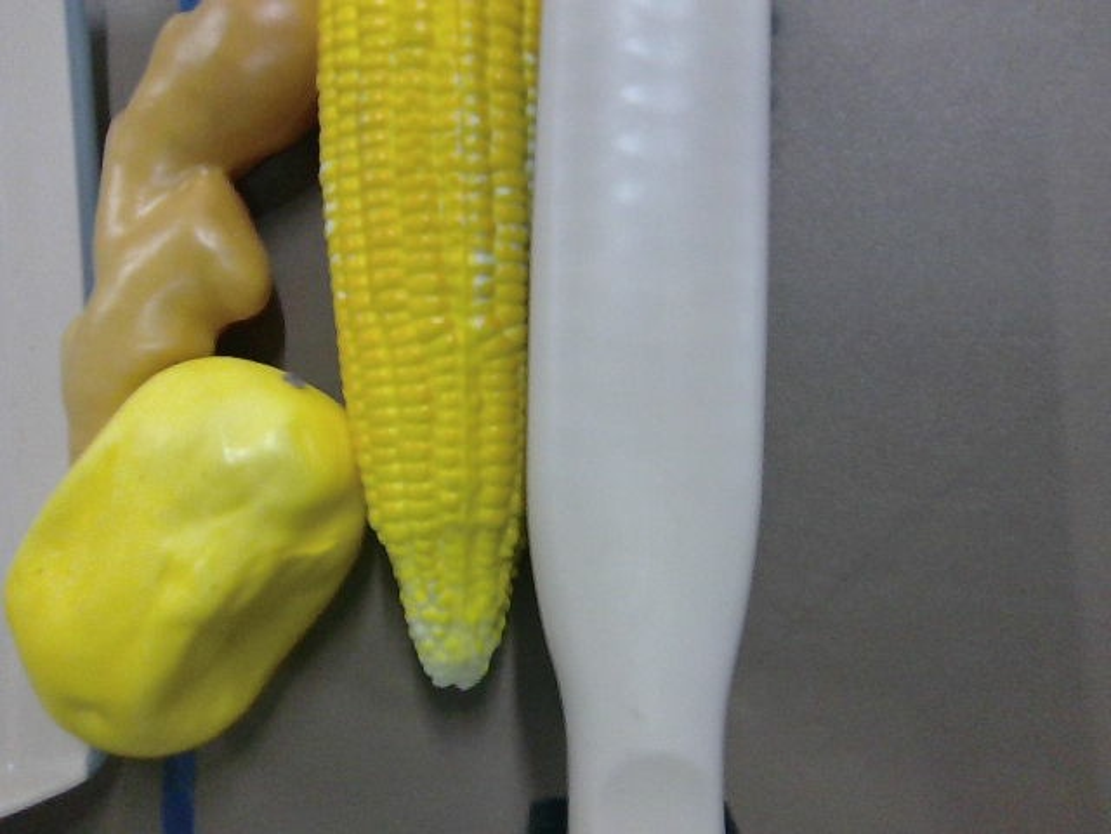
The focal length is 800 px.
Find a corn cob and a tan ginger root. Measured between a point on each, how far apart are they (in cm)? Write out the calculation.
Corn cob: at (426, 82), depth ≈ 15.1 cm
Tan ginger root: at (226, 94), depth ≈ 18.0 cm
Offset across the image ≈ 5.0 cm
Depth offset = 18.0 − 15.1 = 2.9 cm
Distance = √(offset across the image² + depth offset²) = √(5.0² + 2.9²) = 5.8 cm
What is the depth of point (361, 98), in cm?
15.6
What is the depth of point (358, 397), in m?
0.160
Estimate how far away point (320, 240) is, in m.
0.208
